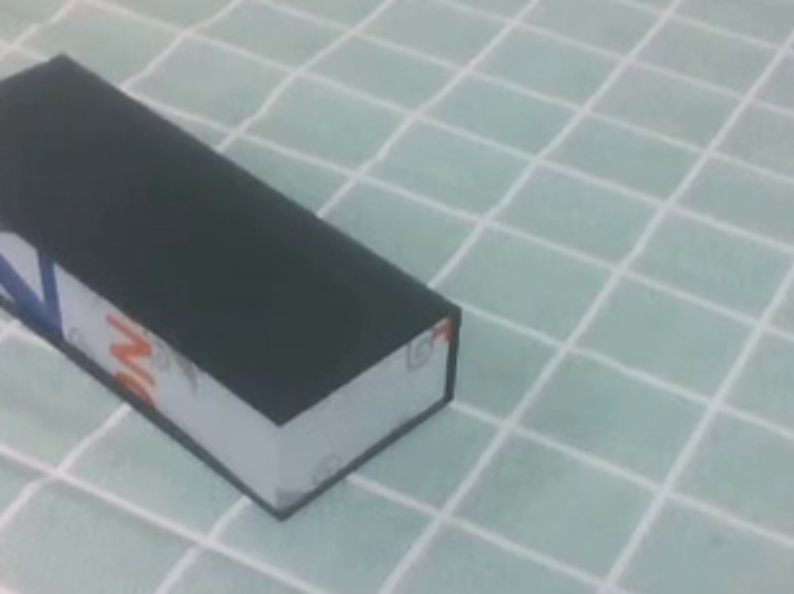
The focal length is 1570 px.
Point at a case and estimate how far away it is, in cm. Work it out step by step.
Location: (185, 273)
Opposite edges: (87, 370), (240, 170)
Apparent size = sqrt((240 - 87)^2 + (370 - 170)^2) = 252 px
Physical size ≈ 7.3 cm
Distance from the camera = focal length * physical size / apparent size = 1570 * 7.3 / 252 = 45.5 cm
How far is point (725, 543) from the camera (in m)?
0.420
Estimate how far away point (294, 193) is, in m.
0.526
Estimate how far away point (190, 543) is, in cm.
40.7
